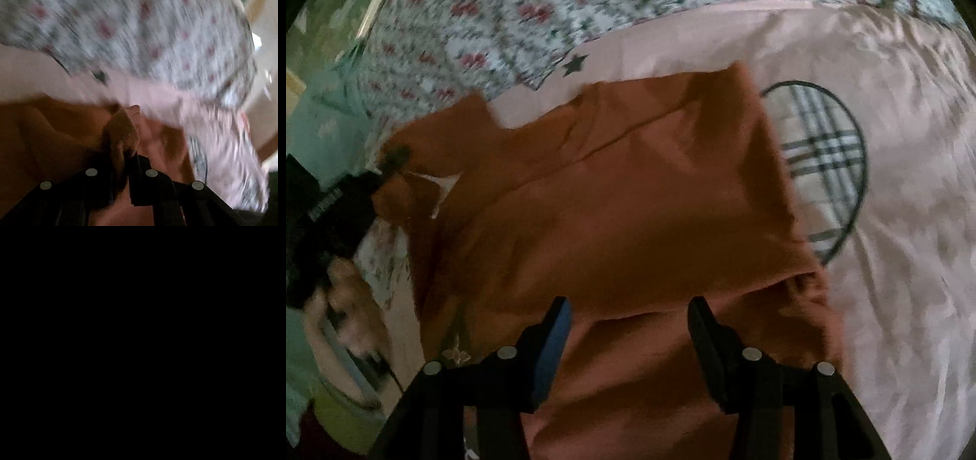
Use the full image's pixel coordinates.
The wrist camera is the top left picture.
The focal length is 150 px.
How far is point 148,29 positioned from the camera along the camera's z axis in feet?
0.995

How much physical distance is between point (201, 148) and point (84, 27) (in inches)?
15.77

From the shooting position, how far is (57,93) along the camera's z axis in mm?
227

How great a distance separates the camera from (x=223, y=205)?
0.189ft

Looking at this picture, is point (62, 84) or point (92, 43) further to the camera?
point (92, 43)

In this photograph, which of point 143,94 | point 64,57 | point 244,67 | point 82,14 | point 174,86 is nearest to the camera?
point 82,14

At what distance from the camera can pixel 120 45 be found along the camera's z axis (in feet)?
1.044

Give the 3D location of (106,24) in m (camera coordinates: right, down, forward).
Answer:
(-0.063, -0.185, 0.270)

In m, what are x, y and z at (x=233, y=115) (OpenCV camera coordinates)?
(0.448, 0.017, 0.611)

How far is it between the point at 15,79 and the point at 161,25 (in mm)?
321

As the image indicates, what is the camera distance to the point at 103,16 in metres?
0.254

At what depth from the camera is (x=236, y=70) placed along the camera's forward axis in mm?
528

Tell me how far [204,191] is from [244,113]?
0.892m

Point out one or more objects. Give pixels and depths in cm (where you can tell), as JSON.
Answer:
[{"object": "orange sleeve", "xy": [122, 129], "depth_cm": 11.5}, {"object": "sweater", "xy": [15, 148]}]

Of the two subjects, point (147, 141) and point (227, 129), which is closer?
point (147, 141)

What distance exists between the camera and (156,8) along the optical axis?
0.871ft

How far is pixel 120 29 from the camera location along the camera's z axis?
0.287 meters

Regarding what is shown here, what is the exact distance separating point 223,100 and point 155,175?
650 millimetres
